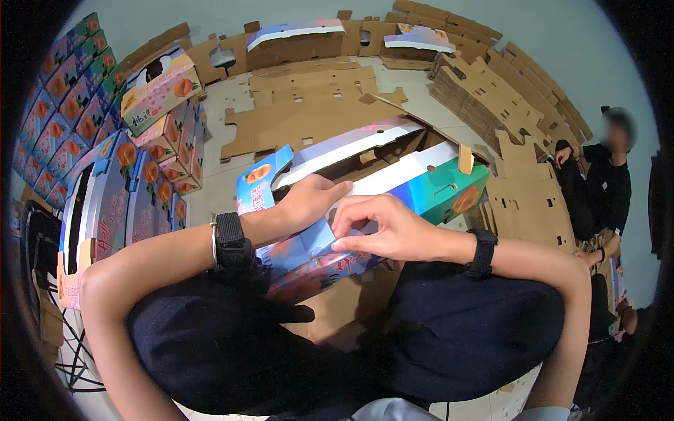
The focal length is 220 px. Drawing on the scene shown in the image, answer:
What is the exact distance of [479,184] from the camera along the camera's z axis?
0.995 feet

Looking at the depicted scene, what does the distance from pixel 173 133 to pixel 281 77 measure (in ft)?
2.092

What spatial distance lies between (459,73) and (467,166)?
1017 mm

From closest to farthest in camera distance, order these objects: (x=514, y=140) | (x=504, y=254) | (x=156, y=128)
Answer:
(x=504, y=254) → (x=156, y=128) → (x=514, y=140)

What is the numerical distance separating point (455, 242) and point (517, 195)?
727 millimetres

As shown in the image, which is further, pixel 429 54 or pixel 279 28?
pixel 429 54

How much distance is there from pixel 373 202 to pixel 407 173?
0.119 m

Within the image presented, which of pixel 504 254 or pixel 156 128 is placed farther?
pixel 156 128

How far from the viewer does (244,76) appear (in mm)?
933

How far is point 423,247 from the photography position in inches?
8.13

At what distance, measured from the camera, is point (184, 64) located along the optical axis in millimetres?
374

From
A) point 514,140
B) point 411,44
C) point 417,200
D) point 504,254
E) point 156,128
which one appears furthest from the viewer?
point 411,44

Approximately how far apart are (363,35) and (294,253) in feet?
4.144

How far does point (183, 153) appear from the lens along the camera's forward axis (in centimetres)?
52.3

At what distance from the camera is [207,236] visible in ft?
0.539

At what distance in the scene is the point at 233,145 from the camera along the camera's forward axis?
0.712 meters

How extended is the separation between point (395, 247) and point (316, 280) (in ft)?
0.392

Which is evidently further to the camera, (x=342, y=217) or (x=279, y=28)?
(x=279, y=28)

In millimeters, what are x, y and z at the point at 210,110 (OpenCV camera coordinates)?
(-603, -450, 812)

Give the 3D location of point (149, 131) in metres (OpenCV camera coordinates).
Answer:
(-0.511, -0.201, 0.389)

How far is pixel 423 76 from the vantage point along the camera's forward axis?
103.1 cm

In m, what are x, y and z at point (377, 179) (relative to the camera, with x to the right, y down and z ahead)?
(0.056, -0.038, 0.307)

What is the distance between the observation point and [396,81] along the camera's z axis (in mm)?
1004
